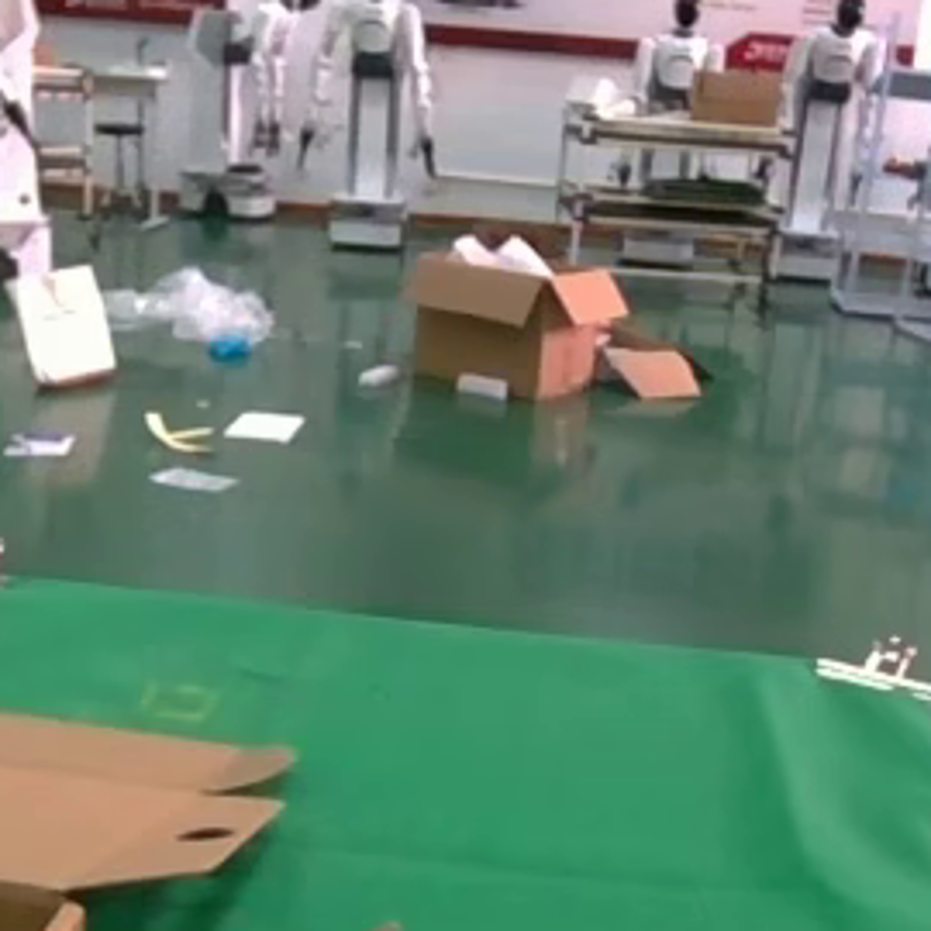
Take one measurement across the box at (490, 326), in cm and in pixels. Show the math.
Physical span ≈ 61.9 cm
Endpoints: (415, 318), (596, 338)
Span in the image = sqrt((596 - 415)^2 + (338 - 318)^2) = 182 px
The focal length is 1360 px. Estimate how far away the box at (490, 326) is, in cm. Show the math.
Distance from the camera = focal length * physical span / span in the image = 1360 * 61.9 / 182 = 462.5 cm
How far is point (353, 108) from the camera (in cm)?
596.1
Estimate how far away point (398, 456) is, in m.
3.864
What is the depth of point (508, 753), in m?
0.731
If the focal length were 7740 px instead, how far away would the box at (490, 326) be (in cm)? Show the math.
Distance from the camera = focal length * physical span / span in the image = 7740 * 61.9 / 182 = 2632.5 cm
